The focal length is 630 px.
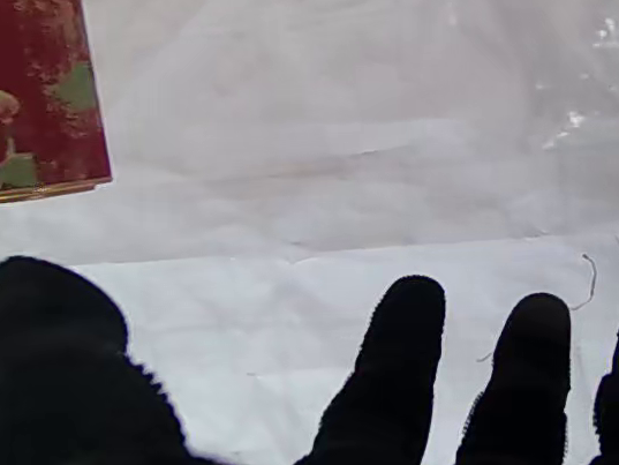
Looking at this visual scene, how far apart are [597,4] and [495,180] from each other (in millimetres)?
150

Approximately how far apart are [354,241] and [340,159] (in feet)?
0.221

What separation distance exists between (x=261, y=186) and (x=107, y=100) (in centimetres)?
16.4

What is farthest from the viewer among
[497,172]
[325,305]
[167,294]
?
[167,294]

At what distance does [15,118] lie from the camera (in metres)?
0.320

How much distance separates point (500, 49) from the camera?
0.449 meters

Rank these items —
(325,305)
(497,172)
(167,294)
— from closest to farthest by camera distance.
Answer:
(497,172) < (325,305) < (167,294)

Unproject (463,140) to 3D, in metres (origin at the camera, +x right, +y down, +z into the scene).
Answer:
(0.117, -0.070, 0.465)

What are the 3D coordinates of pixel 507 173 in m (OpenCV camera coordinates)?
(0.147, -0.043, 0.449)

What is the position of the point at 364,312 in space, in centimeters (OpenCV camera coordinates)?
(4.5, 6.1, 49.6)

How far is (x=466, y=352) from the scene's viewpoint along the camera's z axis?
18.53 inches

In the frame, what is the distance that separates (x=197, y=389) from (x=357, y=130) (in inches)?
9.73

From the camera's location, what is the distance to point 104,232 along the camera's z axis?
614 mm

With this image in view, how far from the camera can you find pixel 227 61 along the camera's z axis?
55.4 cm

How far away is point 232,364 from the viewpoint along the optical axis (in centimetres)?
54.6

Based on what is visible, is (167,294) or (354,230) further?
(167,294)

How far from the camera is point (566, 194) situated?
0.428 metres

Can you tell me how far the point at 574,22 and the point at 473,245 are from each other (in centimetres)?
18.2

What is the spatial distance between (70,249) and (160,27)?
0.213m

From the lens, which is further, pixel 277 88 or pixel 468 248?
pixel 277 88

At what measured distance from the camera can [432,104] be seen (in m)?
0.477

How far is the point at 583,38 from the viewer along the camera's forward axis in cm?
41.8

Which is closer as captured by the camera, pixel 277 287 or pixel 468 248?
pixel 468 248
